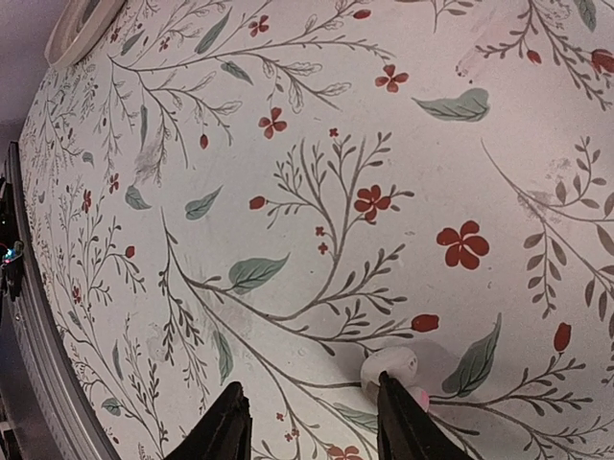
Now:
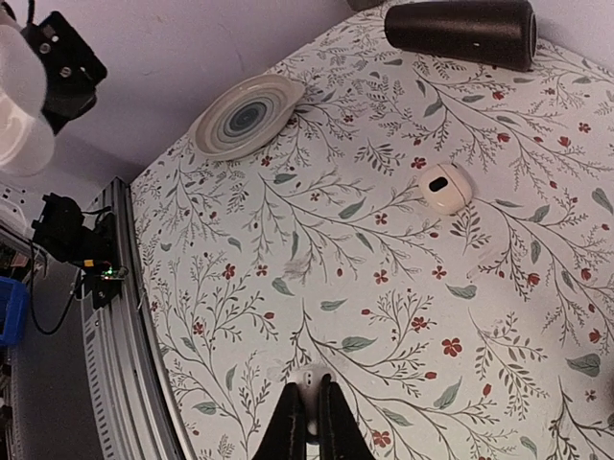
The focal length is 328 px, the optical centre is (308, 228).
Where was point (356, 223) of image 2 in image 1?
[220, 50]
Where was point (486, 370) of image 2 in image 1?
[556, 290]
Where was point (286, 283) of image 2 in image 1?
[139, 190]
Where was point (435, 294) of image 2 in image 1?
[393, 127]
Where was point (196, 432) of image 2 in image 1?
[116, 440]
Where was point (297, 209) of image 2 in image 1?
[145, 72]
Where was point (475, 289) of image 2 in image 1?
[485, 97]
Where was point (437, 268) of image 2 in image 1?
[386, 71]
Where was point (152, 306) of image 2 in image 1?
[43, 278]
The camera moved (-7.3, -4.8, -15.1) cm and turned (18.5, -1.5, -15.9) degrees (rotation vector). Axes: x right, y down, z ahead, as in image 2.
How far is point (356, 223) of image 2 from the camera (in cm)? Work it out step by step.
In image 1: (220, 50)
Lens distortion: too large to triangulate
Depth by eye: about 33.8 cm
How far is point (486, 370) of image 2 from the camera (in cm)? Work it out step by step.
In image 1: (556, 290)
Lens distortion: too large to triangulate
Depth by eye: about 21.9 cm
